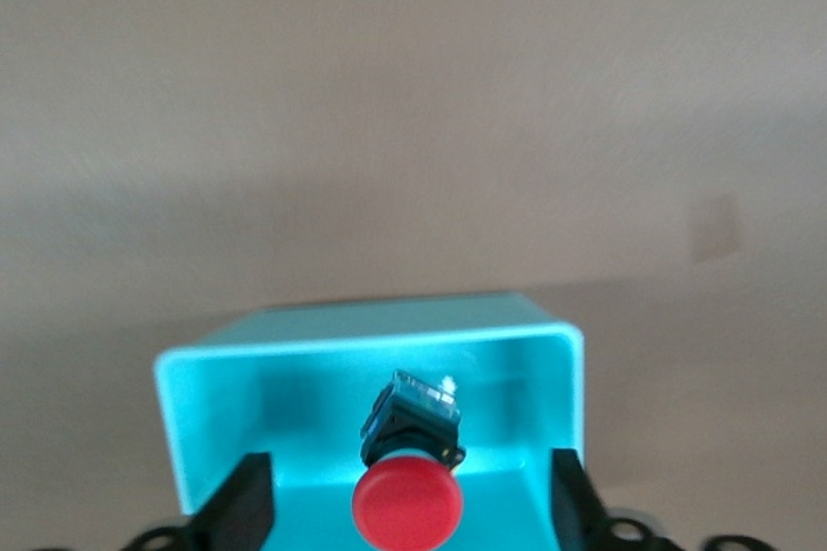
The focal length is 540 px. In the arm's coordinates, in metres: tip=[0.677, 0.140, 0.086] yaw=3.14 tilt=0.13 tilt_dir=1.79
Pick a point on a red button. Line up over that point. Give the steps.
Red button: pixel (407, 496)
Where the gripper would land: (420, 357)
Error right in the picture ≈ -0.003 m
Error up in the picture ≈ -0.019 m
Picture right, in the arm's axes = (cos(yaw), sin(yaw)) = (cos(3.14), sin(3.14)) = (-1.000, 0.002)
Picture up, in the arm's axes = (-sin(yaw), cos(yaw)) = (-0.002, -1.000)
Move = error right × picture right + error up × picture up = -0.003 × (-1.000, 0.002) + (-0.019) × (-0.002, -1.000) = (0.003, 0.019) m
Goal = tip + move = (0.677, 0.140) + (0.003, 0.019) = (0.680, 0.159) m
Distance to move = √(0.003² + 0.019²) = 0.019 m
Lined up already (within 0.02 m)? 0.019 < 0.02, so yes
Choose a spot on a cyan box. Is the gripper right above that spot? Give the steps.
Cyan box: pixel (284, 384)
Where the gripper would land: (420, 357)
Error right in the picture ≈ -0.064 m
Error up in the picture ≈ -0.011 m
Picture right, in the arm's axes = (cos(yaw), sin(yaw)) = (cos(3.14), sin(3.14)) = (-1.000, 0.002)
Picture up, in the arm's axes = (-sin(yaw), cos(yaw)) = (-0.002, -1.000)
Move = error right × picture right + error up × picture up = -0.064 × (-1.000, 0.002) + (-0.011) × (-0.002, -1.000) = (0.064, 0.011) m
Goal = tip + move = (0.677, 0.140) + (0.064, 0.011) = (0.741, 0.151) m
Distance to move = √(0.064² + 0.011²) = 0.065 m
Lined up (within 0.02 m)? 0.065 ≥ 0.02, so no
